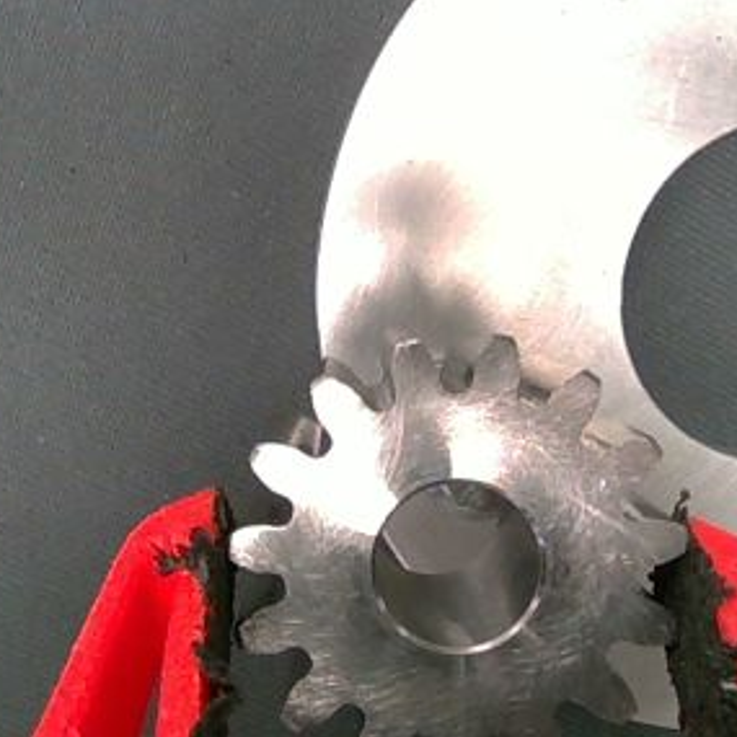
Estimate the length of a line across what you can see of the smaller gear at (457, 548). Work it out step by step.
Physical span: about 3.6 cm
Edges: (421, 735), (498, 339)
Apparent span = sqrt((498 - 421)^2 + (735 - 339)^2) = 403 px
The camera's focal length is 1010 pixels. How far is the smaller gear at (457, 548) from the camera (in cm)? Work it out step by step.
Distance = focal length * physical span / apparent span = 1010 * 3.6 / 403 = 9.0 cm
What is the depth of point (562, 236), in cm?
14.5
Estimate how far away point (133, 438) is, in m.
0.149
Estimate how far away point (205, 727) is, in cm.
7.2
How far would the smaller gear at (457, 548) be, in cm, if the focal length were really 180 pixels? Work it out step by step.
Distance = focal length * physical span / apparent span = 180 * 3.6 / 403 = 1.6 cm
